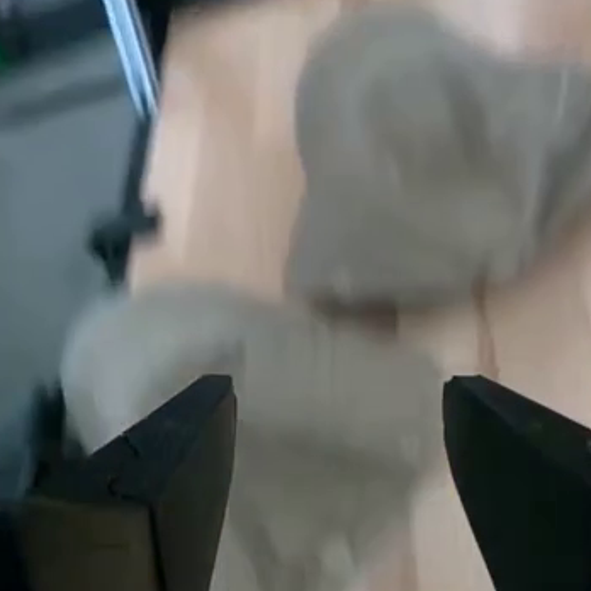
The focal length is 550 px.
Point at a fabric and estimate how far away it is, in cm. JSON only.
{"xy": [466, 145], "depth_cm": 27.1}
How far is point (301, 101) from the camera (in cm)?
35.9
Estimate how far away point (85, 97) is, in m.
0.511
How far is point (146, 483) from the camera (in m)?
0.061
